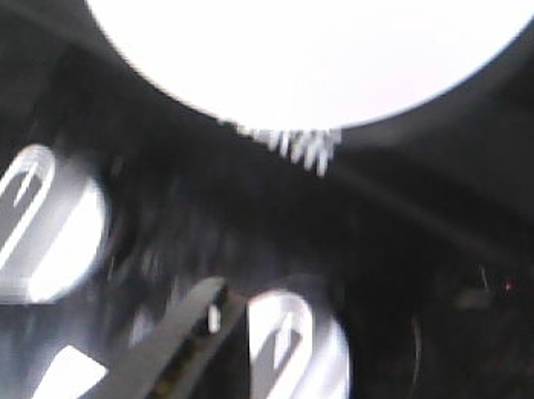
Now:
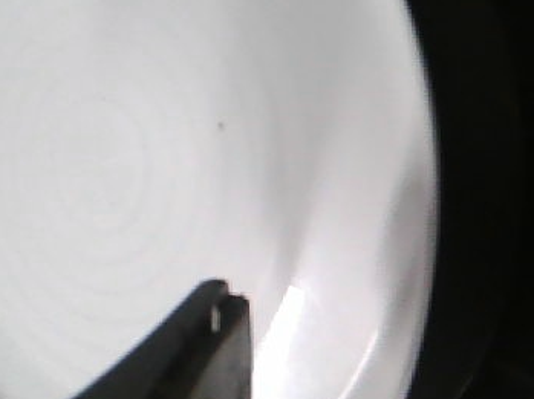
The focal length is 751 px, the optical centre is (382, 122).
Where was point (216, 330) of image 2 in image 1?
on the gripper
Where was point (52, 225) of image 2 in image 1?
out of view
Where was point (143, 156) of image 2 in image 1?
out of view
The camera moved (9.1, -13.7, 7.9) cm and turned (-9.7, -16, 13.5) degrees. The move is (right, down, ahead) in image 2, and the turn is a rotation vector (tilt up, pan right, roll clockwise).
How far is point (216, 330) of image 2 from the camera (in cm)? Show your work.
In image 1: it moves with the camera, so can't triangulate
Estimated depth ≈ 9.8 cm
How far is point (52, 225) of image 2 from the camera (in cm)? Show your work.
In image 1: out of view, so can't triangulate
Estimated depth ≈ 18.1 cm
